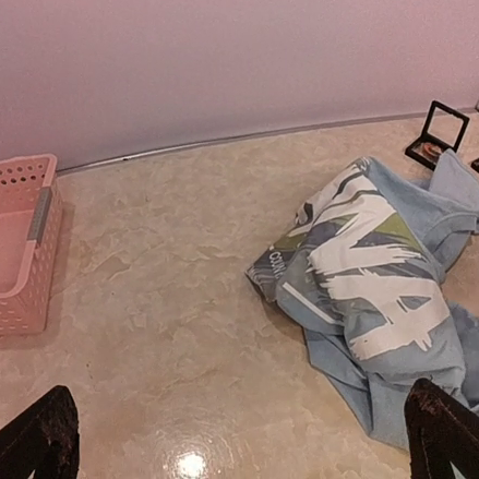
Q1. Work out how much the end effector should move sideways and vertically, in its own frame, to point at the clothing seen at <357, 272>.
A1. 103mm right, 92mm down.

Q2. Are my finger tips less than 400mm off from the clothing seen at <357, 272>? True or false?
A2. True.

